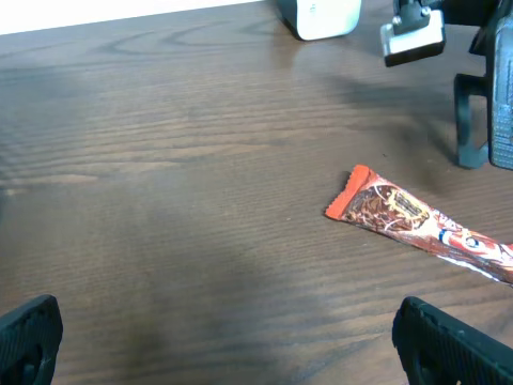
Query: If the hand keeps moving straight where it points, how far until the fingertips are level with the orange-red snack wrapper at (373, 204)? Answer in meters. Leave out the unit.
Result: 0.15
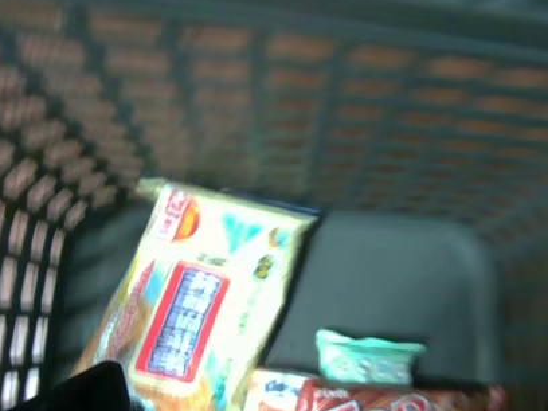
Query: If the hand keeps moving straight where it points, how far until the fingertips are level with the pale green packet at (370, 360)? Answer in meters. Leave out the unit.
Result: 0.20
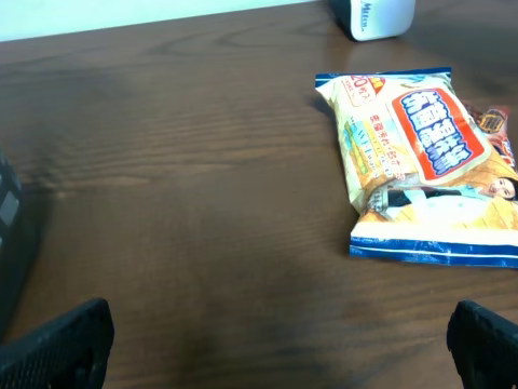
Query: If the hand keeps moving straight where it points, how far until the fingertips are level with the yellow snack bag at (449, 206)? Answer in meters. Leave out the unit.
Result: 0.11
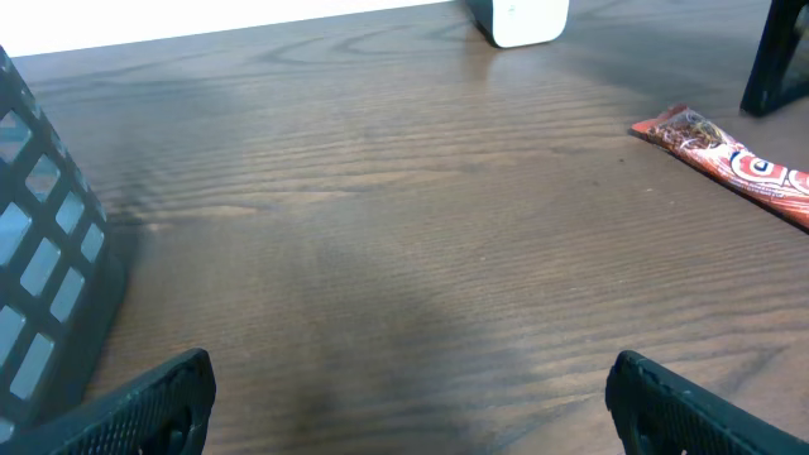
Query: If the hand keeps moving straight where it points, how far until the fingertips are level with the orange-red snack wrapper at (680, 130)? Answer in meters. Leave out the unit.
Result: 0.27
